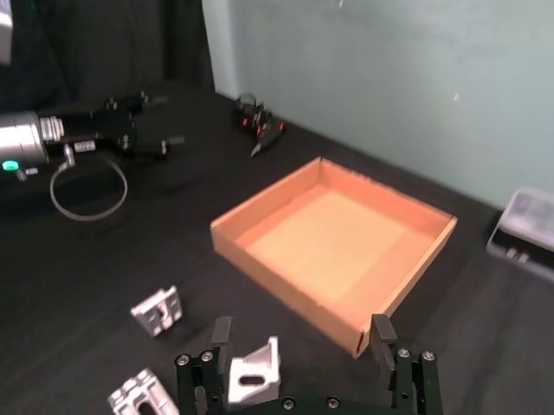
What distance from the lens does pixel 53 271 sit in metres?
0.375

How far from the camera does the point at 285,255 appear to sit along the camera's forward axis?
15.63 inches

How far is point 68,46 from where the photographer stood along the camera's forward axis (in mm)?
754

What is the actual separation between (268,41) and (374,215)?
0.766 metres

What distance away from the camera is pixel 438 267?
0.389m

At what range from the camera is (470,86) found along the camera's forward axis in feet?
2.220

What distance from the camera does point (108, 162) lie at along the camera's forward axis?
55.0 centimetres

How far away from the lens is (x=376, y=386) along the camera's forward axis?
0.282m

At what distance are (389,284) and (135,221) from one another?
12.61 inches

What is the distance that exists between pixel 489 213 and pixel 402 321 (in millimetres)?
242

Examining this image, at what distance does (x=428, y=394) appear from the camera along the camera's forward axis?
0.120m

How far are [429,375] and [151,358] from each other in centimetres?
25.1

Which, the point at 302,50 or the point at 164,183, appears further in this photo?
the point at 302,50

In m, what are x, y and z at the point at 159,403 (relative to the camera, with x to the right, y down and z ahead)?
(-0.087, 0.145, 0.251)

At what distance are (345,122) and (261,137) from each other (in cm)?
43.1

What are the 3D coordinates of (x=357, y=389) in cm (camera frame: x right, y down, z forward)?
(6.7, 15.0, 28.0)

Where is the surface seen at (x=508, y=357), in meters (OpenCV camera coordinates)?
(0.210, 0.135, 0.305)

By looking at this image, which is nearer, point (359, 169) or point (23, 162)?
point (23, 162)

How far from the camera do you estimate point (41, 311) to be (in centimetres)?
33.5

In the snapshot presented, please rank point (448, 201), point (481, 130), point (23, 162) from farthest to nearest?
point (481, 130)
point (448, 201)
point (23, 162)

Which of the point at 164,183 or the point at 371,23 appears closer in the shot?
the point at 164,183

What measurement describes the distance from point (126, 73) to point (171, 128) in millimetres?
320

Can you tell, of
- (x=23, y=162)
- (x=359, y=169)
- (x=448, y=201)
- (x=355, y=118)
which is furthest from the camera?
(x=355, y=118)
